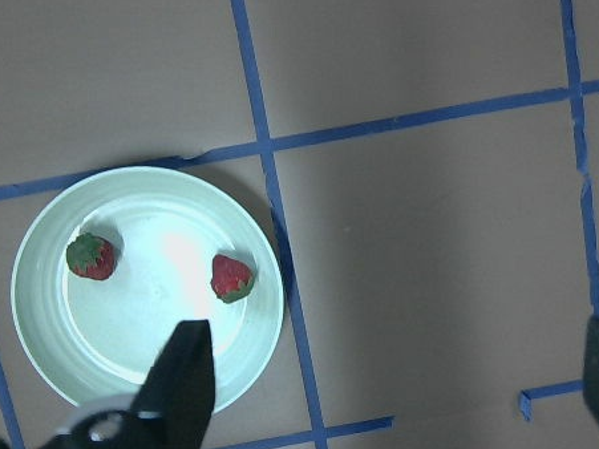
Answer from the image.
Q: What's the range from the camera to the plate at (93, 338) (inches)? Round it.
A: The depth is 19 in.
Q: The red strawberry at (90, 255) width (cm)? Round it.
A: I'd say 3 cm.
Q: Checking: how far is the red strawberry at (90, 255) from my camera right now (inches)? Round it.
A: Estimated at 17 in.
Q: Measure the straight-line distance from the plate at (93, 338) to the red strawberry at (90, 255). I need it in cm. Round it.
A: About 8 cm apart.
